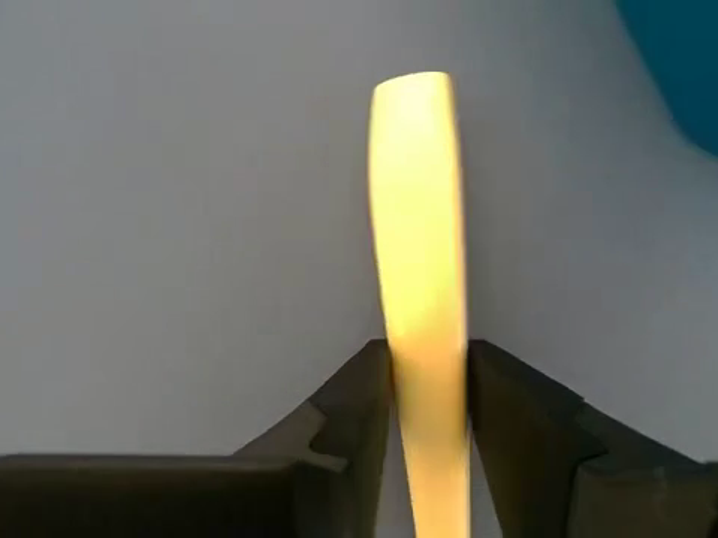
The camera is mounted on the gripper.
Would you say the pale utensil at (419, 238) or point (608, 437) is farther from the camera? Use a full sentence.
Of the pale utensil at (419, 238) and point (608, 437), the more distant from the viewpoint is the pale utensil at (419, 238).
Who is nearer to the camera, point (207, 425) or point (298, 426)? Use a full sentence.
The nearer to the camera, of point (207, 425) and point (298, 426), is point (298, 426).
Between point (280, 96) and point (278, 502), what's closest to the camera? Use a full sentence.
Of the two, point (280, 96) and point (278, 502), the one nearest the camera is point (278, 502).
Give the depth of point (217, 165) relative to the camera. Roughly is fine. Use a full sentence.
The photo places point (217, 165) at a depth of 14 centimeters.
